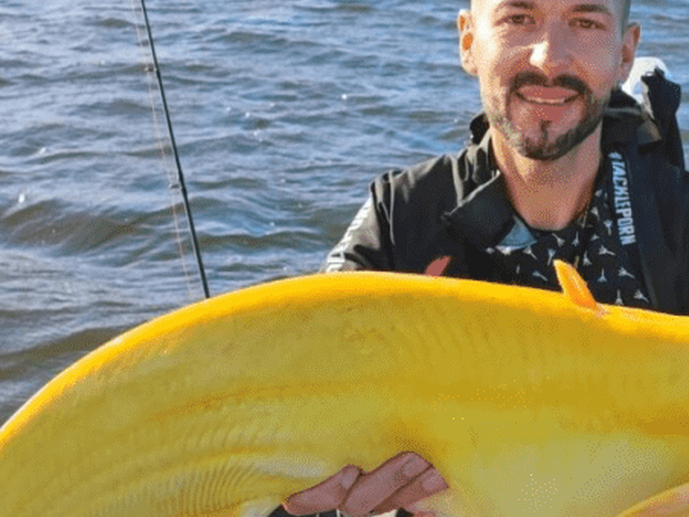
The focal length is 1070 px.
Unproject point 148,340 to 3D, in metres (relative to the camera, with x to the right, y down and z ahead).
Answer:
(-0.35, 0.15, 1.96)

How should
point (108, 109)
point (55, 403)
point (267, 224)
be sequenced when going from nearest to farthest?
point (55, 403)
point (267, 224)
point (108, 109)

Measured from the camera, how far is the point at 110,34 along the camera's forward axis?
15374mm

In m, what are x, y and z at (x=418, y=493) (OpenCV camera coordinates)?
(0.15, 0.47, 2.13)

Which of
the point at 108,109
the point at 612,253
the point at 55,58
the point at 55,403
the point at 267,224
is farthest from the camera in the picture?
the point at 55,58

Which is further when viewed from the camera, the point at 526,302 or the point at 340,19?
the point at 340,19

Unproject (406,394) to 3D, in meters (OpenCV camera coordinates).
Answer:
(0.12, 0.26, 2.02)

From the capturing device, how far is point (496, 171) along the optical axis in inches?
121

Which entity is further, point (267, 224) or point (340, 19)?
point (340, 19)

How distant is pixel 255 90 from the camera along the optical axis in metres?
13.0

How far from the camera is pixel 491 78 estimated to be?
296cm

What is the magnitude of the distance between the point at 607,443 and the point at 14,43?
45.8ft

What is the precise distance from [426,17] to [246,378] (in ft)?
53.4

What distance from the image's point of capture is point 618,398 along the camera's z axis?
6.55ft

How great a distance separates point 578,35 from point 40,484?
1799 mm

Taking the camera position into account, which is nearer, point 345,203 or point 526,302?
point 526,302

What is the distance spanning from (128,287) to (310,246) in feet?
5.13

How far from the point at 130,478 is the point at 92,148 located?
8711 mm

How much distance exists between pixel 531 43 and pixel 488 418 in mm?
1251

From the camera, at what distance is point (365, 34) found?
52.8 ft

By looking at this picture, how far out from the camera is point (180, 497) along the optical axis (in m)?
2.03

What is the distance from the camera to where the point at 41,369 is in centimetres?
649

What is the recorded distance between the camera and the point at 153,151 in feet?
33.9
